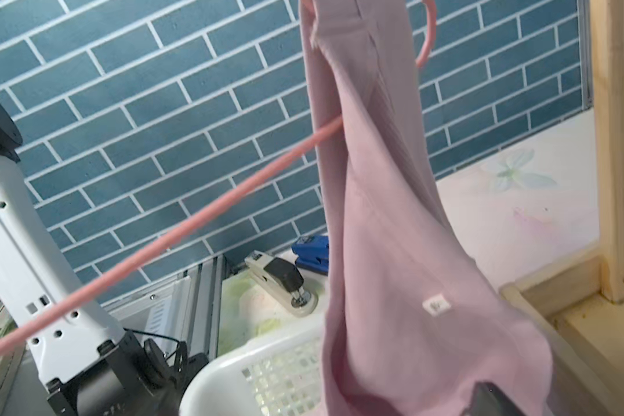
How far laterally do the gripper fingers have to travel to be aligned with the basket at pixel [247, 395]?
=> left: 6.3 cm
What is the remaining forward travel for the fingers to reach the basket at pixel [247, 395]?
=> about 16.8 cm
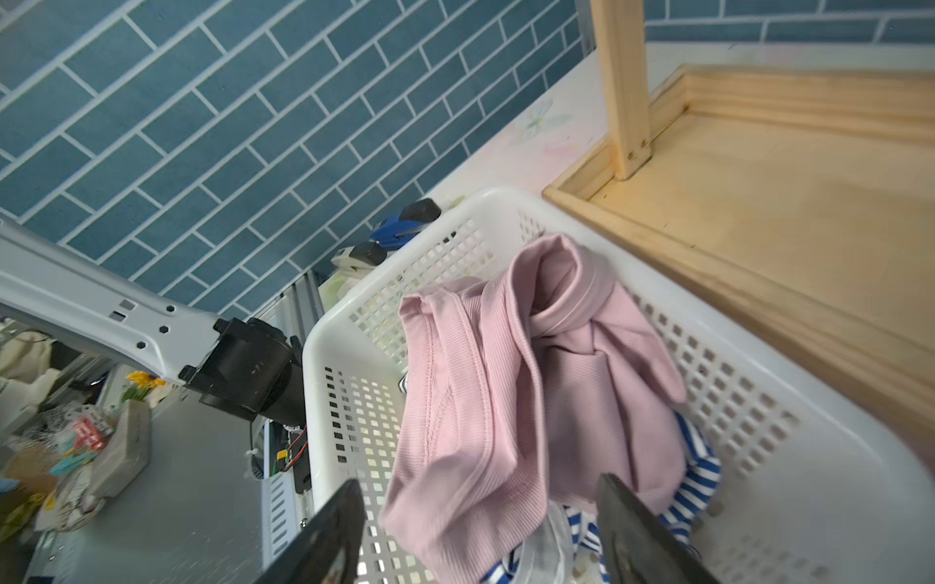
How far laterally do the gripper fingers have to travel to be aligned with the basket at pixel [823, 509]?
=> right: 16.0 cm
What is the remaining forward travel for the fingers to reach the basket?
=> about 3.4 cm
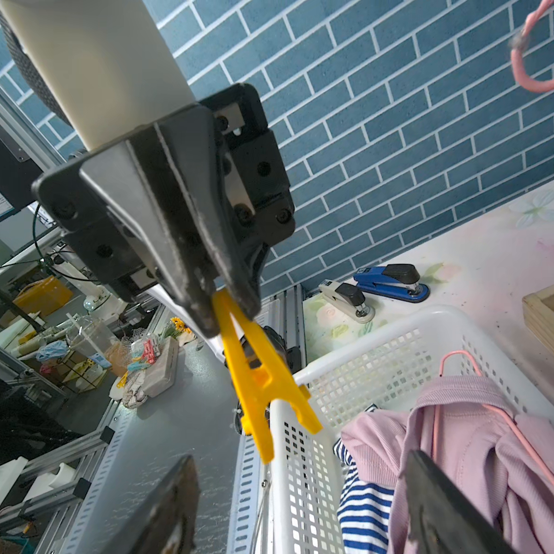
How far laterally do the gripper fingers have to travel to be aligned with the basket at pixel [377, 372]?
=> right: 10.9 cm
What is the remaining forward travel for the fingers to reach the basket at pixel [377, 372]?
=> about 26.3 cm
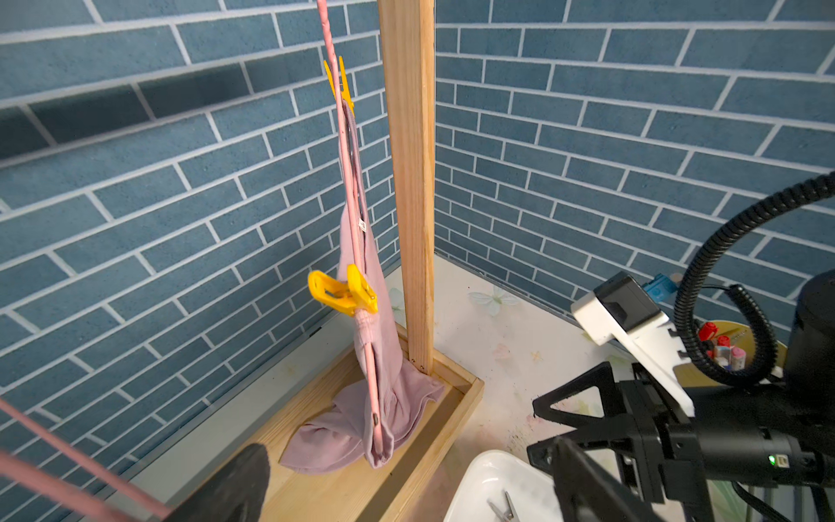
How far laterally do the gripper fingers have to travel to be aligned with the white tray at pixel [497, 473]?
=> right: 12.8 cm
What is the remaining forward travel for the fingers to reach the white tray?
=> about 19.2 cm
